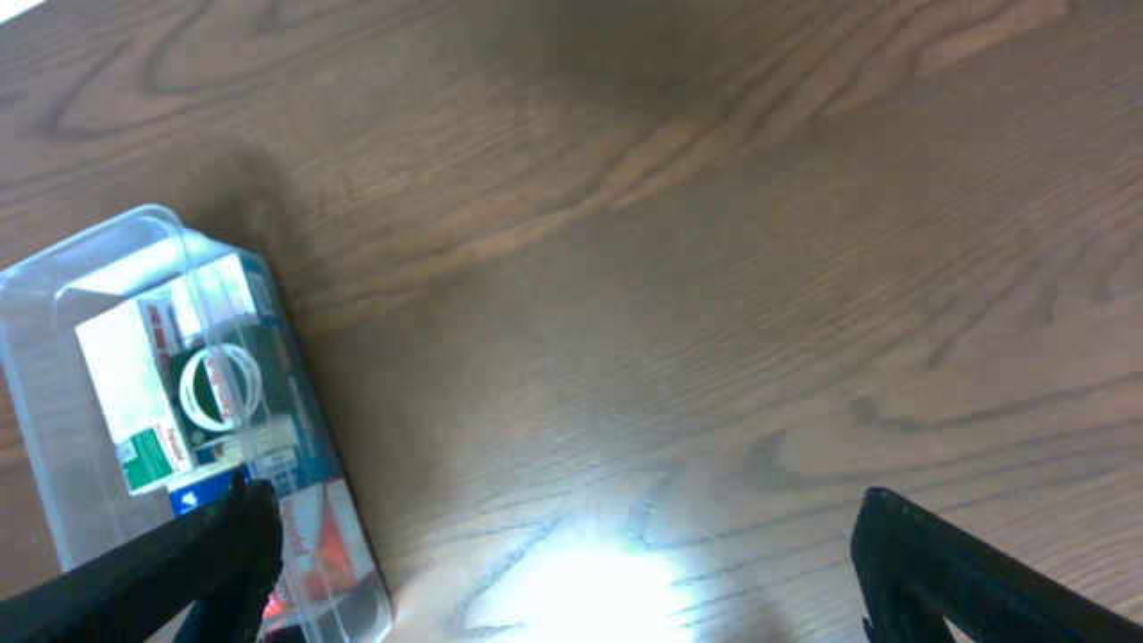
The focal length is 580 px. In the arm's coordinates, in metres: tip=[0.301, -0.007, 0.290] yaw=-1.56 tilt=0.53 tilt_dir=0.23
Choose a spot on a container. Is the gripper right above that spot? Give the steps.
Container: at (125, 258)
Where the gripper would land: (624, 409)
Gap right in the picture: about -0.318 m
Gap up in the picture: about 0.097 m
Picture right, in the arm's axes = (cos(yaw), sin(yaw)) = (cos(-1.56), sin(-1.56)) = (0.011, -1.000)
Picture up, in the arm's axes = (-sin(yaw), cos(yaw)) = (1.000, 0.011)
Move = gap right * picture right + gap up * picture up = -0.318 * (0.011, -1.000) + 0.097 * (1.000, 0.011) = (0.094, 0.319) m
New position = tip + move = (0.301, -0.007) + (0.094, 0.319) = (0.395, 0.312) m
Distance to move = sqrt(0.094^2 + 0.319^2) = 0.333 m
Lined up (within 0.02 m)? 0.333 >= 0.02, so no
